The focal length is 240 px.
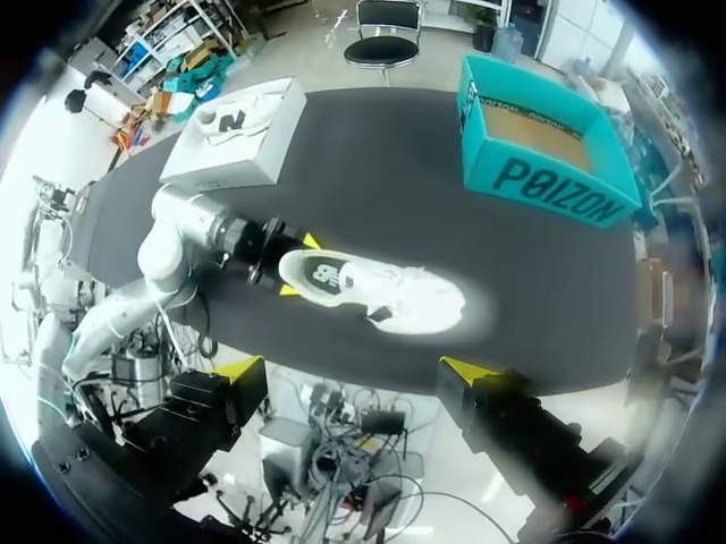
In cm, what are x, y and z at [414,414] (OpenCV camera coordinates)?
(27.9, 66.2, 97.2)

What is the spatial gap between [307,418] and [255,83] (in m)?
2.93

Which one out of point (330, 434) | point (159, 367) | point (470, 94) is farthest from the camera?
point (159, 367)

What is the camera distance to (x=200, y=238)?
37.2 cm

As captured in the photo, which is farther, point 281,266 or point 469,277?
point 469,277

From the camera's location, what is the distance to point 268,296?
0.46 meters

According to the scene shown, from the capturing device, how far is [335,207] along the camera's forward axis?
0.46 metres

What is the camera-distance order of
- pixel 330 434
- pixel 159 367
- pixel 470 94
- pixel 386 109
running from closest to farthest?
pixel 470 94 → pixel 386 109 → pixel 330 434 → pixel 159 367

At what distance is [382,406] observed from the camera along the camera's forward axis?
3.261 feet

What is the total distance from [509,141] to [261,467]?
1.47 metres

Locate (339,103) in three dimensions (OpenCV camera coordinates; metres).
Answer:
(-0.041, -0.442, 0.505)

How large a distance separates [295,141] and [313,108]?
0.12 meters

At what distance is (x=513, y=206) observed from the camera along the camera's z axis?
392 mm

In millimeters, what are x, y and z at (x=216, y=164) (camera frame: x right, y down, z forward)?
(-305, -240, 421)

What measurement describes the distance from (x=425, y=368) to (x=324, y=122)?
1.918 ft

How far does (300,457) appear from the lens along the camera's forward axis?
81.8 cm

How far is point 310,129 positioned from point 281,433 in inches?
47.01

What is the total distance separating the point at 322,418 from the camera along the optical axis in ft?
3.29

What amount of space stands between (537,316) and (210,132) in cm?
92.7

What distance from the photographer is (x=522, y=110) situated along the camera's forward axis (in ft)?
1.27

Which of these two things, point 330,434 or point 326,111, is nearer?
point 326,111

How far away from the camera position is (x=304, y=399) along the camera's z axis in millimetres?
1037

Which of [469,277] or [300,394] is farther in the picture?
[300,394]
